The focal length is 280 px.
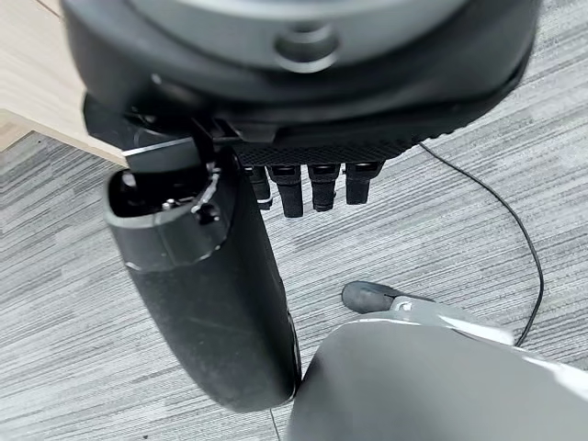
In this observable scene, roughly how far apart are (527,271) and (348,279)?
32.8cm

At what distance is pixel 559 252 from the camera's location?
19.99 inches

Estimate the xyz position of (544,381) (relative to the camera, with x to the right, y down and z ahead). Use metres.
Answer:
(0.080, 0.048, 0.087)

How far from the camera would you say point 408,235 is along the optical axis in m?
0.57

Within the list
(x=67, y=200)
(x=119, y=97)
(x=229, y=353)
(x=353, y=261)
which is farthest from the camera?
(x=67, y=200)

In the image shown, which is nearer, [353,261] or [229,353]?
[229,353]

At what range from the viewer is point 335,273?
59.6cm

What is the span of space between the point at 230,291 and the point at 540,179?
2.237 ft

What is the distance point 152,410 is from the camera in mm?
690

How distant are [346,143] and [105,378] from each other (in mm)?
929

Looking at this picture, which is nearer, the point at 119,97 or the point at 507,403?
the point at 119,97

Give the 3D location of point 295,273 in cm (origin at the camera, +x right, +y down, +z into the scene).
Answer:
(0.5, 9.6, 61.7)

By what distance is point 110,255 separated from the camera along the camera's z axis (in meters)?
0.73

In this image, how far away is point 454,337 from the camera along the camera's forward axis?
11.4 cm

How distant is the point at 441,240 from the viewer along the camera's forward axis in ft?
1.82

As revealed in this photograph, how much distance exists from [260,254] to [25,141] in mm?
1193

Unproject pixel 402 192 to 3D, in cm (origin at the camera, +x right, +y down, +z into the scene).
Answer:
(23.0, -7.9, 58.2)

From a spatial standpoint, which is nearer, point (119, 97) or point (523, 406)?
point (119, 97)

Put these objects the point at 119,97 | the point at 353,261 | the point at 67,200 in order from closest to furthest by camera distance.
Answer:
1. the point at 119,97
2. the point at 353,261
3. the point at 67,200

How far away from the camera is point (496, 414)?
0.250ft

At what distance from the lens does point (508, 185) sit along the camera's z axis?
54.0 centimetres

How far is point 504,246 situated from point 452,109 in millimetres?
604

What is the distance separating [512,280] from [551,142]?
0.28 metres
